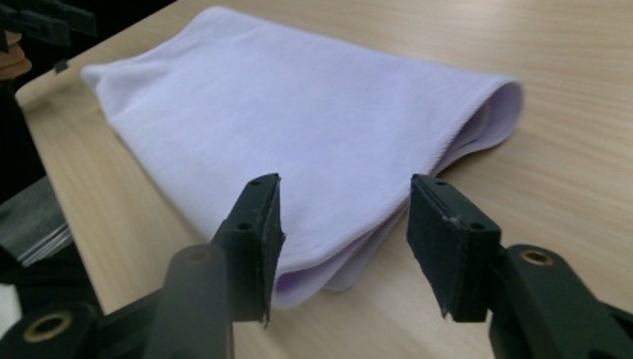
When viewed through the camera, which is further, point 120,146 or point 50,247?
point 50,247

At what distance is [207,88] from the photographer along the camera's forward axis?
1.088 feet

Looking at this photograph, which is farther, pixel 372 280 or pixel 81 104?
pixel 81 104

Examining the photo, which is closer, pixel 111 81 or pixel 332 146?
pixel 332 146

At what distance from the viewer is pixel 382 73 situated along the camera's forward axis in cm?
27.4

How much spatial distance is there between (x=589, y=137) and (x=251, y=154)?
21.9 cm

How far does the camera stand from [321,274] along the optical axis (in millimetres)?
164

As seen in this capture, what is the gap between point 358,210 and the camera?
0.187m

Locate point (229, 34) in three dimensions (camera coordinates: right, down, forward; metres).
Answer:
(-0.106, -0.176, 0.399)

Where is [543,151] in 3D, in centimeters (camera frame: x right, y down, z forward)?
(13.7, -1.7, 19.9)

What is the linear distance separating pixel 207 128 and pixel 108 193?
100 mm

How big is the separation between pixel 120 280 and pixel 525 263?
235mm

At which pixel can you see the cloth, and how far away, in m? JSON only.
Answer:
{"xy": [299, 111], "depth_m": 0.271}

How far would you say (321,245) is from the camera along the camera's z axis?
165mm

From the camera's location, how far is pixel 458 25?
306 mm

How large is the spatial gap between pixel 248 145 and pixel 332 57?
0.124 meters

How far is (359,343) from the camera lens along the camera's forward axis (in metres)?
0.159

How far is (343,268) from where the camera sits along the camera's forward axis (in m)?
0.180
